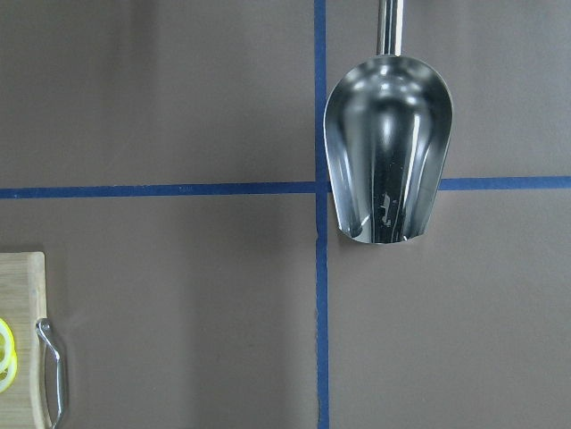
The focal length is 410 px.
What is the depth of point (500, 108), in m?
0.345
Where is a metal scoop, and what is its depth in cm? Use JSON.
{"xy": [388, 148], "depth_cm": 32.2}
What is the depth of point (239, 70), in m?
0.369
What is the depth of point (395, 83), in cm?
31.1
